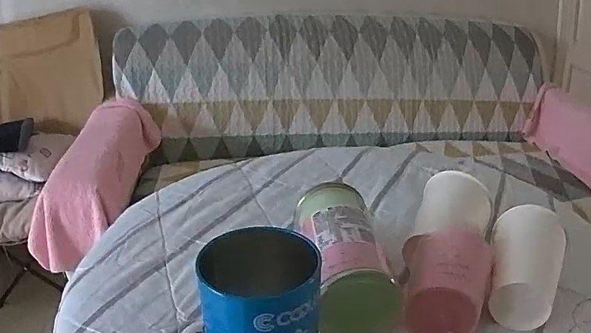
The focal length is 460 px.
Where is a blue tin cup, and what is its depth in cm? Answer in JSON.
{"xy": [258, 278], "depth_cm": 26.8}
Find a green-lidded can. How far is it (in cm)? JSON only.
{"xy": [361, 291], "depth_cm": 29.4}
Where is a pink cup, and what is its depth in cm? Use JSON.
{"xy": [451, 264], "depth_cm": 30.4}
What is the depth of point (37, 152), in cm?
127.9
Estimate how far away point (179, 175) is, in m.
1.351
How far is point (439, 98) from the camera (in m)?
1.435
